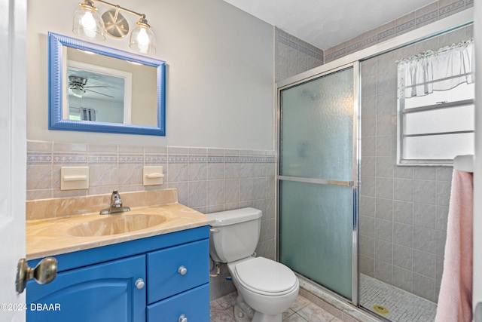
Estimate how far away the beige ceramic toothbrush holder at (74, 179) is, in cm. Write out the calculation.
Opposite edges: (60, 178), (89, 178)
Physical size ~ 15.7 cm
Apparent size = 89 - 60 = 29 px
Focal length ~ 230 px
Depth = focal length * physical size / apparent size = 230 * 15.7 / 29 = 124.5 cm
